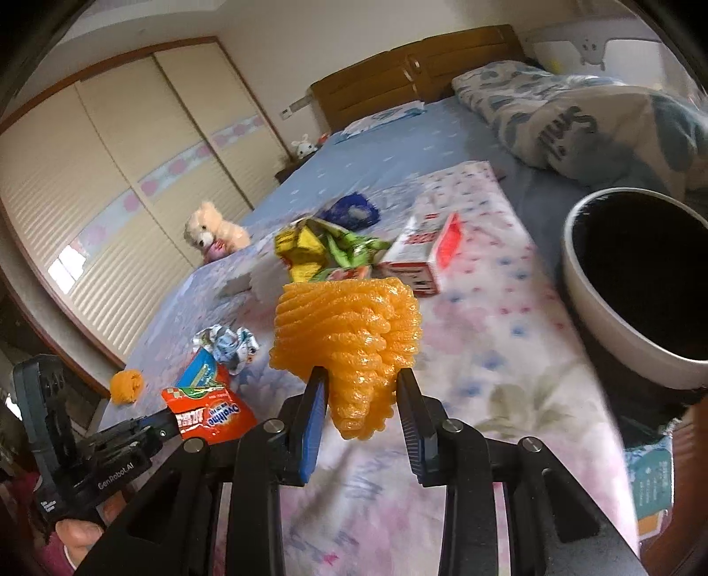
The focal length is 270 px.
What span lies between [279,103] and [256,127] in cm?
32.2

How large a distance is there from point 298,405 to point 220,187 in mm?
2144

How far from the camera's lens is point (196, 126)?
1470mm

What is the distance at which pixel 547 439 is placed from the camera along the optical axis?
102mm

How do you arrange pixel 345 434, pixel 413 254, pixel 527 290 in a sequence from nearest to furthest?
pixel 345 434 < pixel 527 290 < pixel 413 254

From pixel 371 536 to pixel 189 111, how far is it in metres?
2.428

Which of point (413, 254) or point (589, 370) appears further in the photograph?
point (413, 254)

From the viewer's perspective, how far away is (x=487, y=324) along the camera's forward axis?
0.558ft

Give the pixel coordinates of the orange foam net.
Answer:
[350,337]

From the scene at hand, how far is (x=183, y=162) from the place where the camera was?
1423 millimetres

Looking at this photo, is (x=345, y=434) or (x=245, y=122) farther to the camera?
(x=245, y=122)

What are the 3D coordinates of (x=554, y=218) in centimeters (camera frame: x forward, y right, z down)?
(30.1, 27.6, -12.3)

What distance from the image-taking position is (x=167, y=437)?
0.144 m

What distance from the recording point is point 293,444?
2.73 inches

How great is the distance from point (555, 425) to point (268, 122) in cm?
292.4

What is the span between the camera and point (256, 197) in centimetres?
204.7

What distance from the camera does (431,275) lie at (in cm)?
20.2

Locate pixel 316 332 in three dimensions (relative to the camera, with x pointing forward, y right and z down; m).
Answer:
(0.119, -0.019, 0.012)
